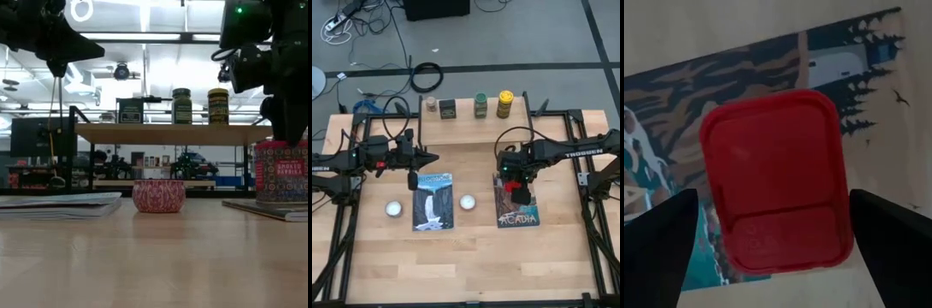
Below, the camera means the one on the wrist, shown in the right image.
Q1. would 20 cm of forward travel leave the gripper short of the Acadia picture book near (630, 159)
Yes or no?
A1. No

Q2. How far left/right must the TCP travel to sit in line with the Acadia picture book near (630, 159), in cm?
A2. 8.8 cm left

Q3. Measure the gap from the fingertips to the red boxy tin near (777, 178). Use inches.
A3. 0.5 in

